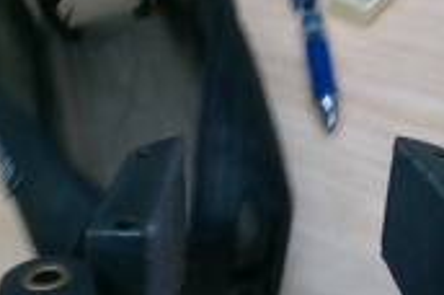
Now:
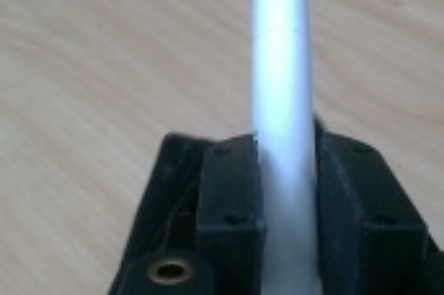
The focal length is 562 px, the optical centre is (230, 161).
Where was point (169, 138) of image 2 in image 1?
out of view
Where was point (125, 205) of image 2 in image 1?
out of view
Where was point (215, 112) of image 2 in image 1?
out of view
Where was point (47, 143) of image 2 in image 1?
out of view
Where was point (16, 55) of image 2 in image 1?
out of view
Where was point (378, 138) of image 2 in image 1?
out of view
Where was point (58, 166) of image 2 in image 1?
out of view
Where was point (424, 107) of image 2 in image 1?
out of view
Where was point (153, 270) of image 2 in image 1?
on the gripper
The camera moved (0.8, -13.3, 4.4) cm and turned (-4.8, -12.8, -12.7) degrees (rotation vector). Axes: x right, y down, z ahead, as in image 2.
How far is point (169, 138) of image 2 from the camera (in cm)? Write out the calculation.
Same point in image 1: out of view, so can't triangulate
Depth ≈ 21.9 cm
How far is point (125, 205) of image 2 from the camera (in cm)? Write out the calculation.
Same point in image 1: out of view, so can't triangulate
Depth ≈ 27.5 cm
